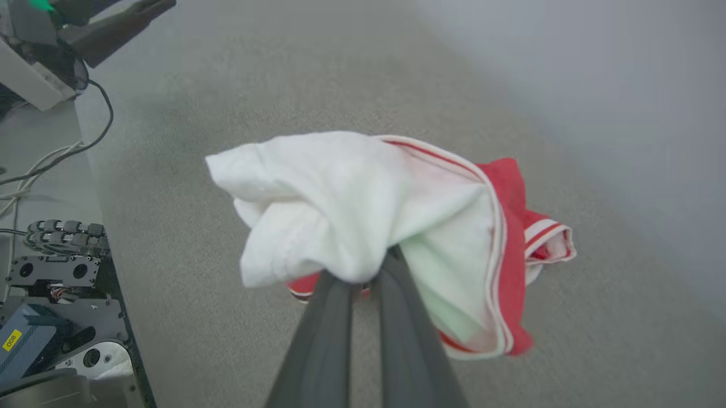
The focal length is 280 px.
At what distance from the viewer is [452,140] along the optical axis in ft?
1.074

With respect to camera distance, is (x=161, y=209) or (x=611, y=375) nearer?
(x=611, y=375)

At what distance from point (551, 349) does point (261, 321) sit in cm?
26.1

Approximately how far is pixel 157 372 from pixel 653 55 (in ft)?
2.225

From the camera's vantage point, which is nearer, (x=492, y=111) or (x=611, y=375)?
(x=611, y=375)

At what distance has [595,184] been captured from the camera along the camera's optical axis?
0.323m

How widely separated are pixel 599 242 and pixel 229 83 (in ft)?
1.562

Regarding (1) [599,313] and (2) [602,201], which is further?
(2) [602,201]

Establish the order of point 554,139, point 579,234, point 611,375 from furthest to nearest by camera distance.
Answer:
1. point 554,139
2. point 579,234
3. point 611,375

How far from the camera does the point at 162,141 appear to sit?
1.081ft

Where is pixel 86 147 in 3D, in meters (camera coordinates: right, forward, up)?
(-0.359, 0.344, 0.070)

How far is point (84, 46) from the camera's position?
0.638 ft

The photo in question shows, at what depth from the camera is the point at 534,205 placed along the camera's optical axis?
29.6 centimetres

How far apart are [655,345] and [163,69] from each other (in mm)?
657

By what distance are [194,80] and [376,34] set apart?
0.267 metres

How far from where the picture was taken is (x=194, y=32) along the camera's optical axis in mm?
404

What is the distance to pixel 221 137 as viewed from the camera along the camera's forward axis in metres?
0.324

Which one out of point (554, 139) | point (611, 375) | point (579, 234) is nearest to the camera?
point (611, 375)

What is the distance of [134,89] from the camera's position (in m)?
0.366

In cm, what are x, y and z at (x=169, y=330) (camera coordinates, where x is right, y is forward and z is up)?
(-17.8, 24.8, -12.0)

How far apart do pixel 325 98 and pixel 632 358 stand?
0.417 metres

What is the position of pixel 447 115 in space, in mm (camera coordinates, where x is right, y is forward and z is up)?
(107, 345, 107)

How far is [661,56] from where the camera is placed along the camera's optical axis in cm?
33.8
